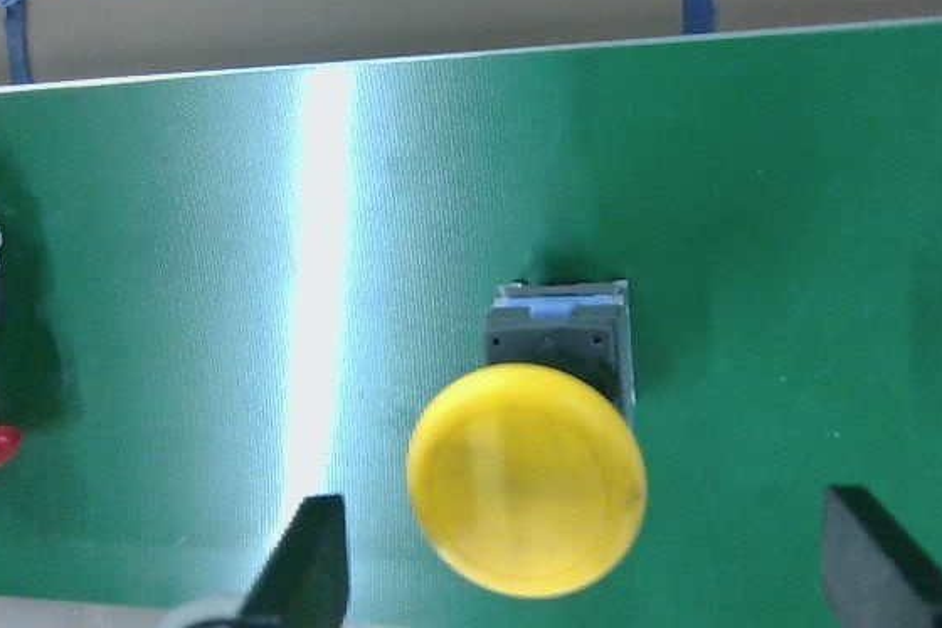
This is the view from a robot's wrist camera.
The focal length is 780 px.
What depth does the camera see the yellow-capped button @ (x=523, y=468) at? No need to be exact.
About 0.15m from the camera.
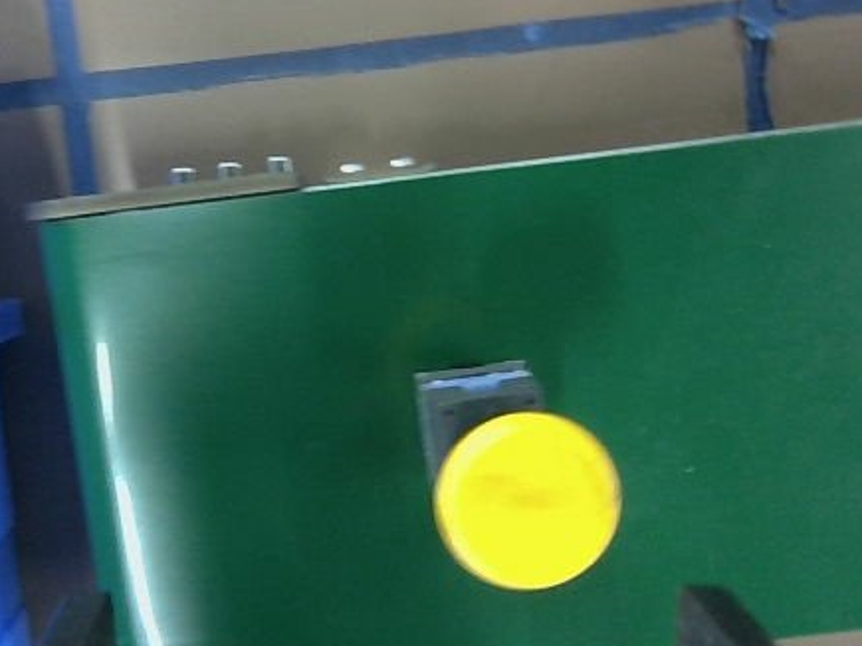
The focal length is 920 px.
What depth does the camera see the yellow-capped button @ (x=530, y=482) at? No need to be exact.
About 0.21m from the camera.
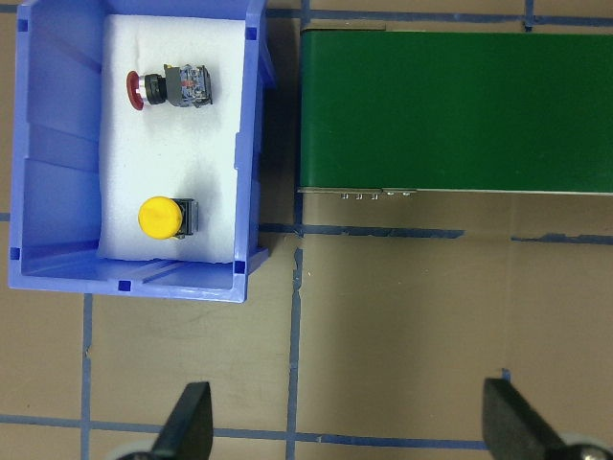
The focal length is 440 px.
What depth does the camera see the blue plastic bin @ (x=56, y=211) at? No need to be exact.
About 0.41m from the camera.
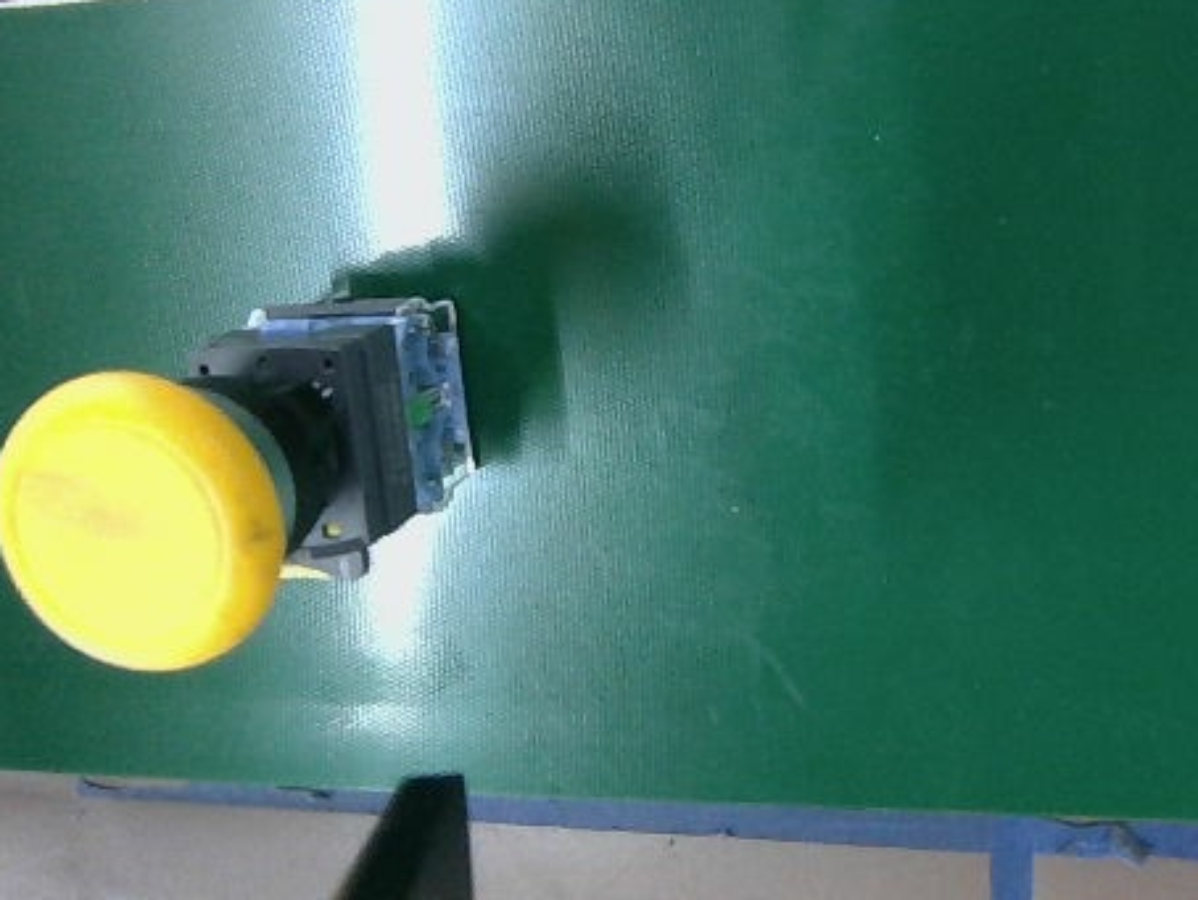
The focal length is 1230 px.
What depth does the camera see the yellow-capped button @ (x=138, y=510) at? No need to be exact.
About 0.16m from the camera.
